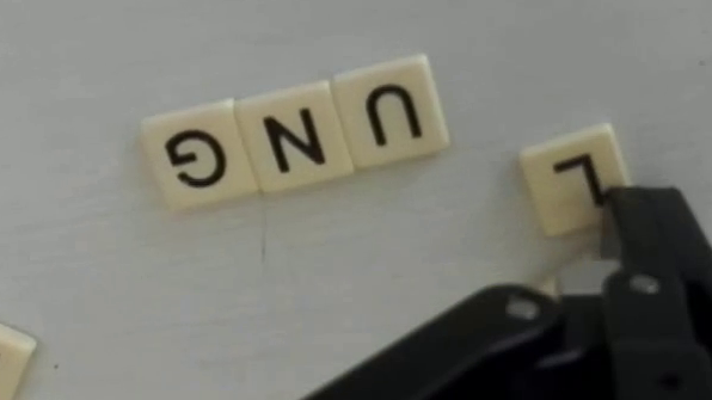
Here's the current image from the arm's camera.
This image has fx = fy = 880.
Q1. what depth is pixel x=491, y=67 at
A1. 16.2 centimeters

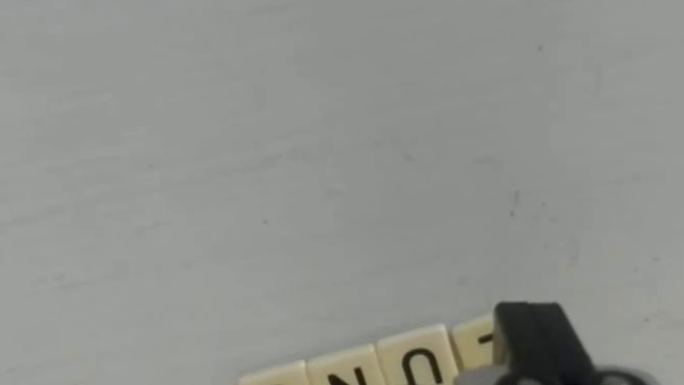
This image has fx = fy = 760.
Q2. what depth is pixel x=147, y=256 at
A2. 19.2 centimeters

